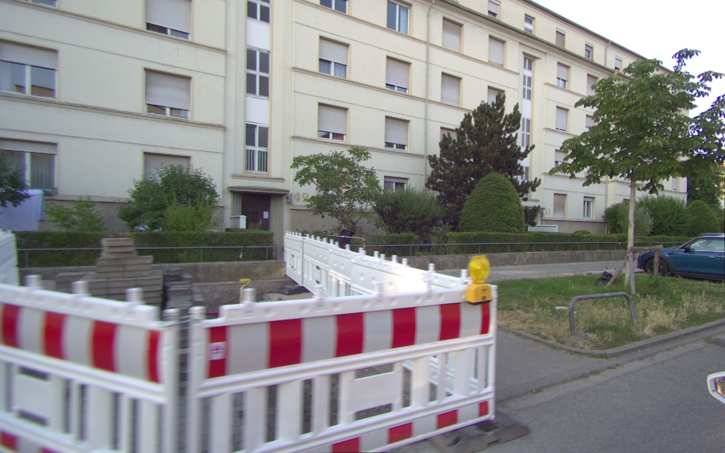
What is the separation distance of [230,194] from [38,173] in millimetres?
6318

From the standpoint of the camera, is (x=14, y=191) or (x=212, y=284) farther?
(x=14, y=191)

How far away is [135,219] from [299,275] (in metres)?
6.80

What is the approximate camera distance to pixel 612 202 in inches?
1120

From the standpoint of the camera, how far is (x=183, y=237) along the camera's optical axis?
28.1 ft

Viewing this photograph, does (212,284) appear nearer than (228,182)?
Yes

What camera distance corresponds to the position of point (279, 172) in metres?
16.7

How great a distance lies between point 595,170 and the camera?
829cm

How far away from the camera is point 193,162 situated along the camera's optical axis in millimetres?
14772

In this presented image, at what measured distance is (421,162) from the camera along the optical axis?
67.6 feet

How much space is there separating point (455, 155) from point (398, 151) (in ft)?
9.91

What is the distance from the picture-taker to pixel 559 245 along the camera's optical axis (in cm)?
1590

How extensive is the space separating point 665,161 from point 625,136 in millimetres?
952

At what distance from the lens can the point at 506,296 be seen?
7.68 metres

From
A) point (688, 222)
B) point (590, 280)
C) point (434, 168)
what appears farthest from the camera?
point (688, 222)

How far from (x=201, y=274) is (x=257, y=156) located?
890 centimetres

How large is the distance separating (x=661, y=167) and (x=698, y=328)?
326 cm

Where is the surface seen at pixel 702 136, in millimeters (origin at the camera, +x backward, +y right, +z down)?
(-7348, 6657, -1763)

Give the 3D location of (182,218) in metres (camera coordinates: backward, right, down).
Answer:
(-9.36, -4.61, -0.28)

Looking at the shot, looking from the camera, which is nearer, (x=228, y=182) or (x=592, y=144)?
(x=592, y=144)

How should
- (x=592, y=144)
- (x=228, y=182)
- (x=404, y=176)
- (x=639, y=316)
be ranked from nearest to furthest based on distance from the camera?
(x=639, y=316)
(x=592, y=144)
(x=228, y=182)
(x=404, y=176)

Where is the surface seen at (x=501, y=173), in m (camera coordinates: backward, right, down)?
(-17.28, 6.32, -2.49)

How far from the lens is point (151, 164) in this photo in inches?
559
